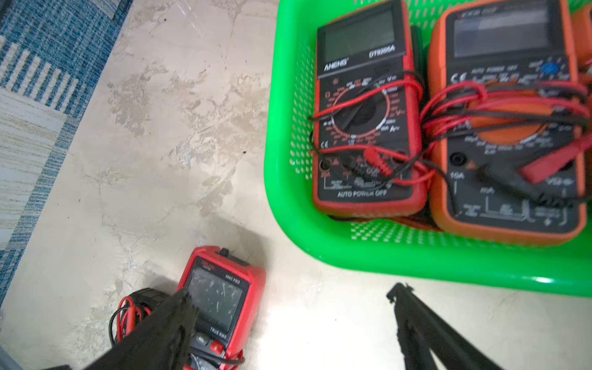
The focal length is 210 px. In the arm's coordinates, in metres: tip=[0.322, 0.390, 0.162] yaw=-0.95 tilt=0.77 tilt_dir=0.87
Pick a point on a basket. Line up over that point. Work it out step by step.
Basket: at (379, 245)
Spot straight below the gripper: (324, 270)
Gap right in the image ≈ 0.046 m
Gap up in the image ≈ 0.025 m
Image right, in the arm's axes = (cos(yaw), sin(yaw)) = (cos(-0.95), sin(-0.95)) = (0.582, -0.813)
Image up, in the arm's axes = (-sin(yaw), cos(yaw)) = (0.813, 0.582)
Move = gap right · image right + gap up · image up = 0.046 · (0.582, -0.813) + 0.025 · (0.813, 0.582) = (0.047, -0.023) m
Goal = tip + move = (0.322, 0.390) + (0.047, -0.023) = (0.369, 0.367) m
Distance to move = √(0.047² + (-0.023)²) = 0.052 m
Lined up already (within 0.02 m)? 0.052 ≥ 0.02, so no
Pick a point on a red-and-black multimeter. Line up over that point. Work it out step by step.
Red-and-black multimeter: at (367, 80)
Spot straight below the gripper: (324, 270)
Gap right in the image ≈ 0.051 m
Gap up in the image ≈ 0.155 m
Image right, in the arm's axes = (cos(yaw), sin(yaw)) = (cos(-0.95), sin(-0.95)) = (0.582, -0.813)
Image up, in the arm's axes = (-sin(yaw), cos(yaw)) = (0.813, 0.582)
Move = gap right · image right + gap up · image up = 0.051 · (0.582, -0.813) + 0.155 · (0.813, 0.582) = (0.156, 0.049) m
Goal = tip + move = (0.322, 0.390) + (0.156, 0.049) = (0.478, 0.439) m
Distance to move = √(0.156² + 0.049²) = 0.164 m
Lined up already (within 0.02 m)? 0.164 ≥ 0.02, so no
